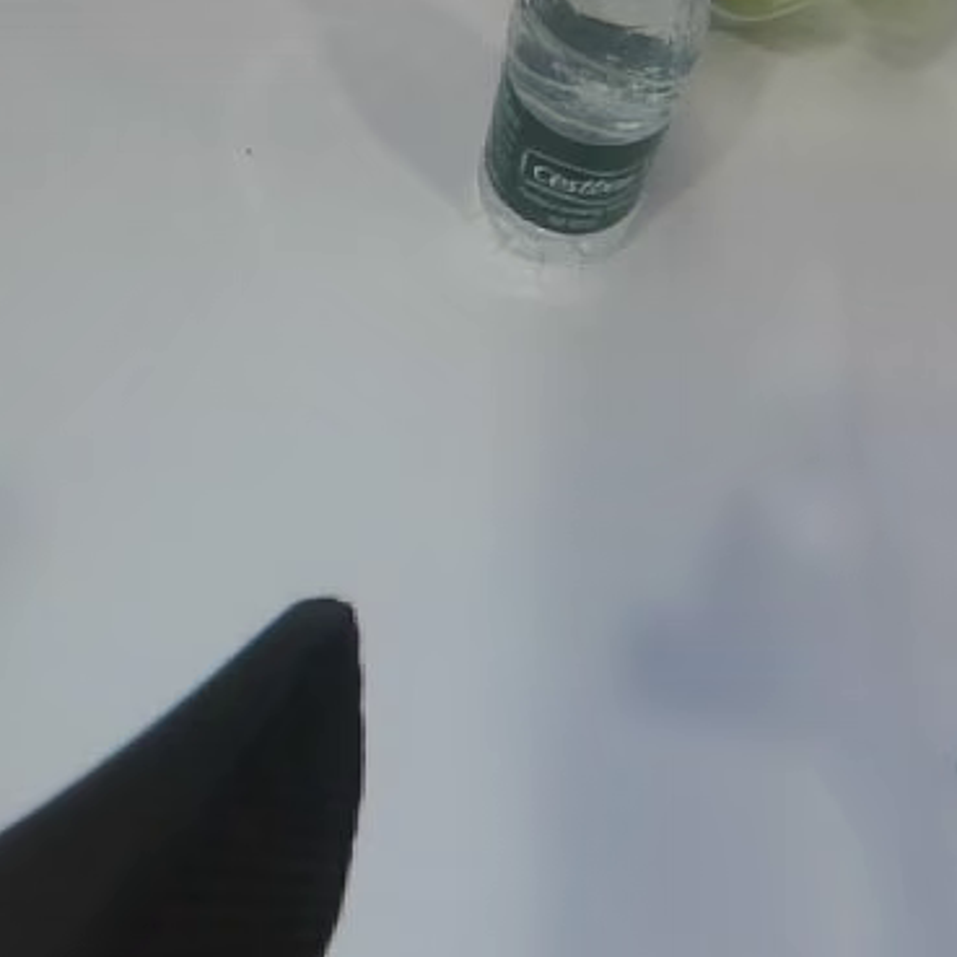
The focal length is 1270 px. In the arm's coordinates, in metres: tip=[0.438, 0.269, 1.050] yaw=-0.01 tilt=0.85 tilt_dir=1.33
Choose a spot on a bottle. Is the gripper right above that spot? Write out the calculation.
Bottle: pixel (610, 16)
Where the gripper would land: (409, 881)
Error right in the picture ~ 0.027 m
Error up in the picture ~ 0.217 m
Picture right, in the arm's axes = (cos(yaw), sin(yaw)) = (cos(-0.01), sin(-0.01)) = (1.000, -0.010)
Picture up, in the arm's axes = (-sin(yaw), cos(yaw)) = (0.010, 1.000)
Move = error right * picture right + error up * picture up = 0.027 * (1.000, -0.010) + 0.217 * (0.010, 1.000) = (0.029, 0.217) m
New position = tip + move = (0.438, 0.269) + (0.029, 0.217) = (0.467, 0.486) m
Length of the move = sqrt(0.029**2 + 0.217**2) = 0.219 m
Lined up (within 0.02 m)? 0.219 >= 0.02, so no
